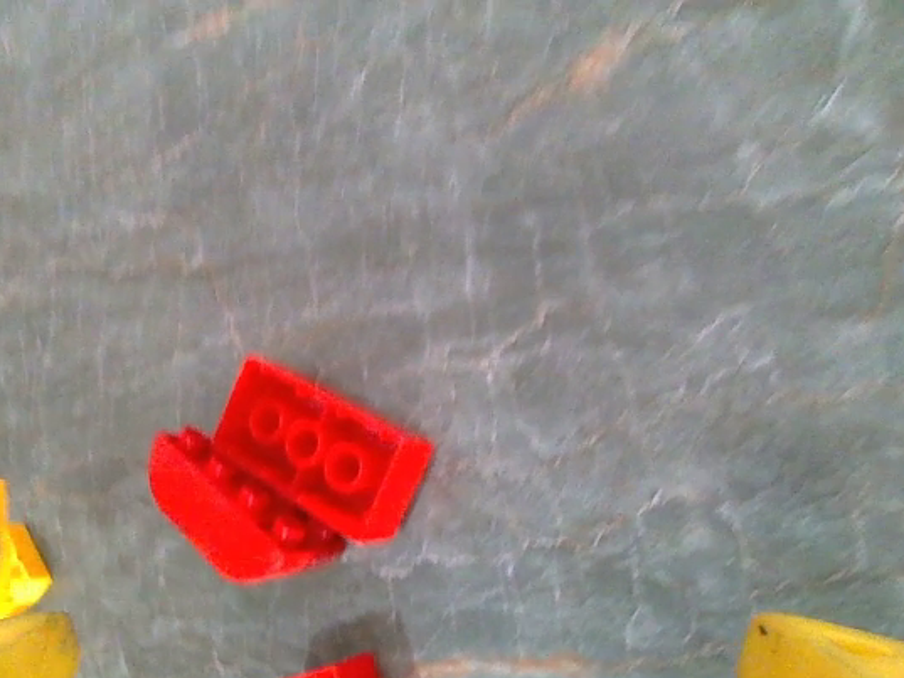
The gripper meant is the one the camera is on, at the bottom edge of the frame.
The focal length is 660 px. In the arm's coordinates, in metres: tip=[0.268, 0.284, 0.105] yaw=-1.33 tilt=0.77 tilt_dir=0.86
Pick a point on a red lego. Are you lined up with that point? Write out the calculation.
Red lego: pixel (302, 470)
Going straight down, the gripper lands at: (581, 579)
Gap right in the picture ≈ -0.077 m
Gap up in the picture ≈ 0.029 m
Picture right, in the arm's axes = (cos(yaw), sin(yaw)) = (cos(-1.33), sin(-1.33)) = (0.238, -0.971)
Picture up, in the arm's axes = (-sin(yaw), cos(yaw)) = (0.971, 0.238)
Move = gap right × picture right + gap up × picture up = -0.077 × (0.238, -0.971) + 0.029 × (0.971, 0.238) = (0.010, 0.082) m
Target = tip + move = (0.268, 0.284) + (0.010, 0.082) = (0.278, 0.366) m
Distance to move = √(0.010² + 0.082²) = 0.083 m
Lined up (within 0.02 m)? 0.083 ≥ 0.02, so no
